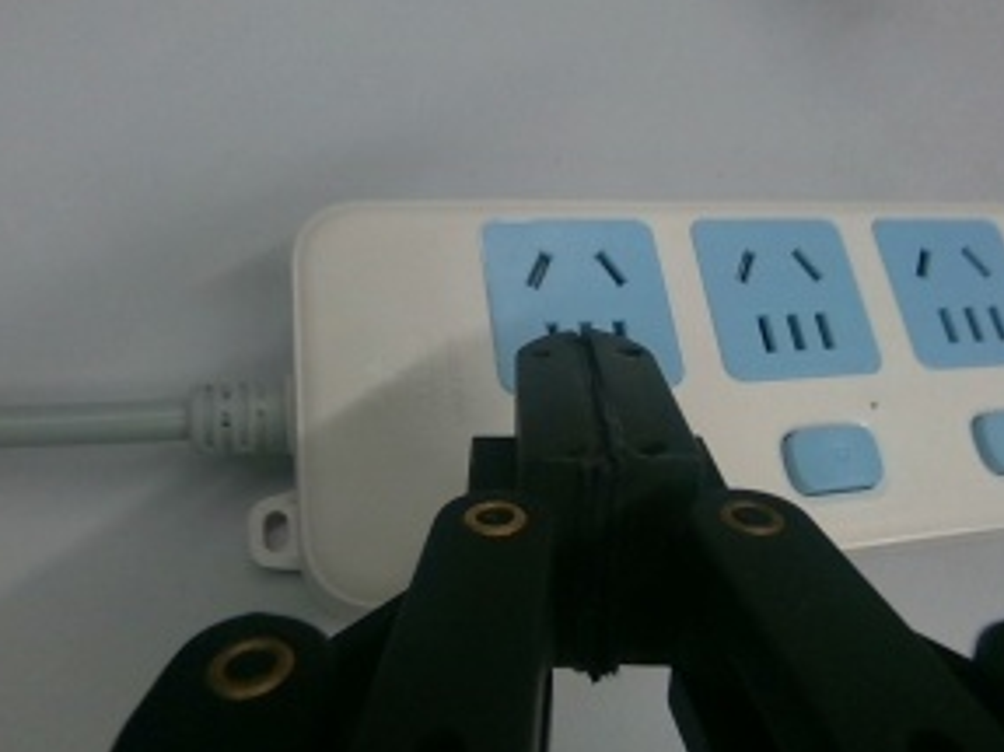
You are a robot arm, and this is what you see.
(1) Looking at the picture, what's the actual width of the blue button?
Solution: 1.2 centimeters
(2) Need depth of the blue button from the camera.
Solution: 13.5 centimeters
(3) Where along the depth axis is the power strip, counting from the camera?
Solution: 14.2 centimeters
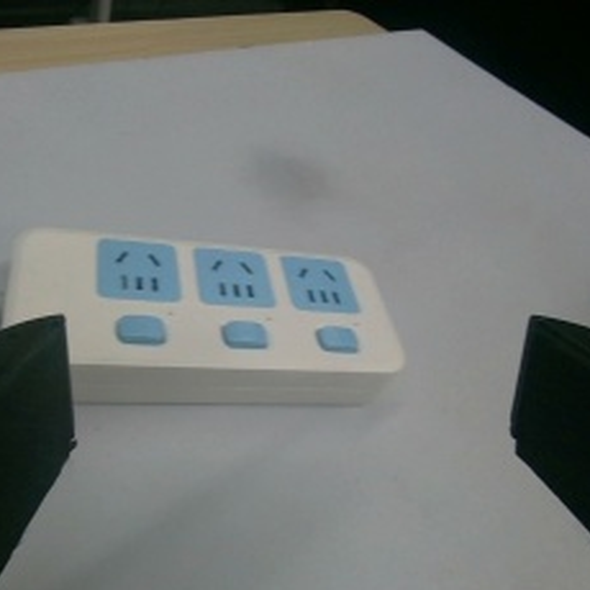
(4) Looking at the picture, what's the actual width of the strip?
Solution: 7.3 centimeters
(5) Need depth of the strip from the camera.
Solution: 22.9 centimeters
